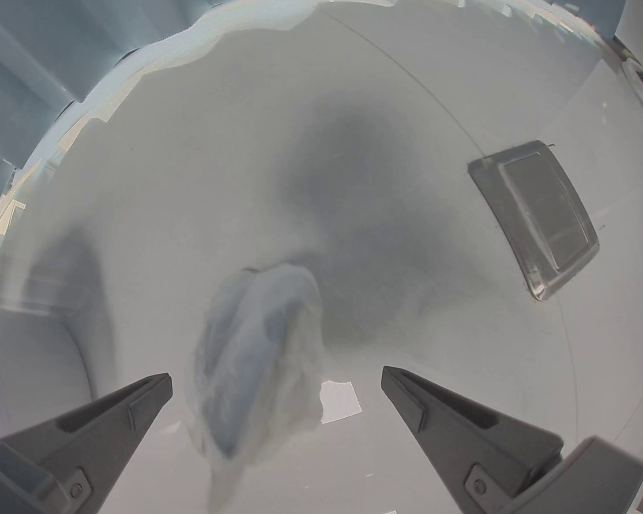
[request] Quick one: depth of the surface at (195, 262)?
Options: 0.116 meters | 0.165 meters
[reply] 0.165 meters
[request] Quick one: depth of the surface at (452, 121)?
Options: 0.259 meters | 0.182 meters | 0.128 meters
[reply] 0.182 meters
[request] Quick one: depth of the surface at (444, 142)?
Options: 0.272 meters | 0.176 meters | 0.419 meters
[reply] 0.176 meters
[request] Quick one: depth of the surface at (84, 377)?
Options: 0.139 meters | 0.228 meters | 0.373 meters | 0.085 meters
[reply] 0.139 meters
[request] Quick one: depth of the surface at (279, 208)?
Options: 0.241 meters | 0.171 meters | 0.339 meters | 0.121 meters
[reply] 0.171 meters
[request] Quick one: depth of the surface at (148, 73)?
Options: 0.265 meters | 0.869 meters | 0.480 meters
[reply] 0.265 meters
